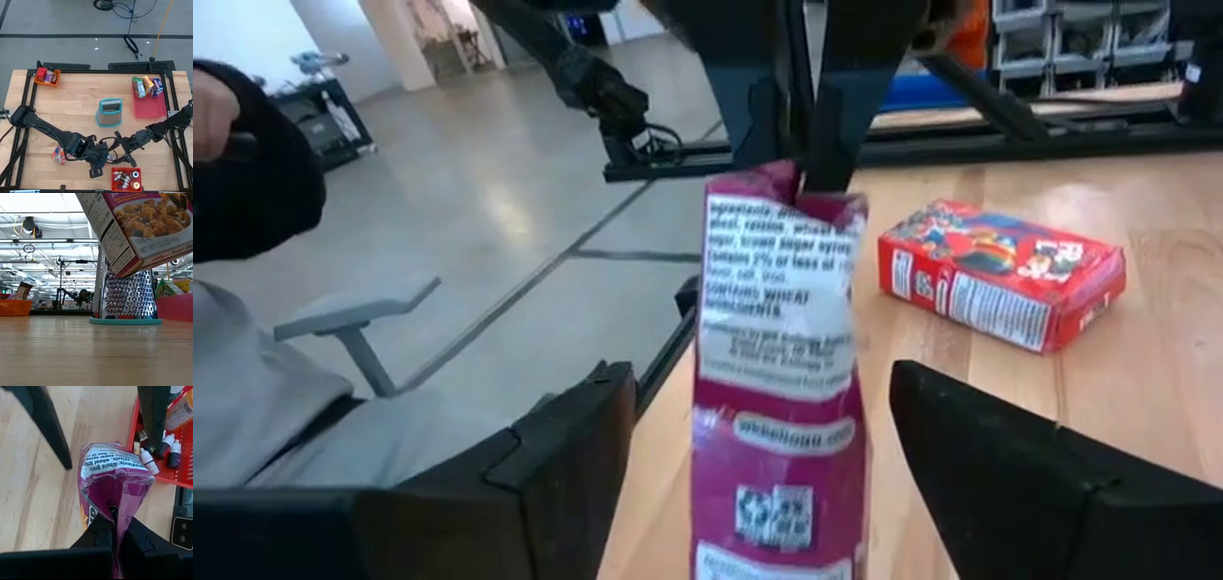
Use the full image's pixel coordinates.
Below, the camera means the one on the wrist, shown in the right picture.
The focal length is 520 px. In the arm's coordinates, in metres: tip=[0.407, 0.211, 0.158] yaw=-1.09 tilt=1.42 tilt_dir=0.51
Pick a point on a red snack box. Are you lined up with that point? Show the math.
Red snack box: pixel (1000, 276)
Spot straight below the gripper: (760, 382)
Offset right in the image: about 0.137 m
Offset up in the image: about 0.183 m
Image right, in the arm's axes = (cos(yaw), sin(yaw)) = (cos(-1.09), sin(-1.09)) = (0.462, -0.887)
Image up, in the arm's axes = (-sin(yaw), cos(yaw)) = (0.887, 0.462)
Move = offset right * image right + offset up * image up = 0.137 * (0.462, -0.887) + 0.183 * (0.887, 0.462) = (0.226, -0.037) m
Goal = tip + move = (0.407, 0.211) + (0.226, -0.037) = (0.633, 0.174) m
Length of the move = sqrt(0.226^2 + (-0.037)^2) = 0.229 m
Lined up (within 0.02 m)? 0.229 >= 0.02, so no
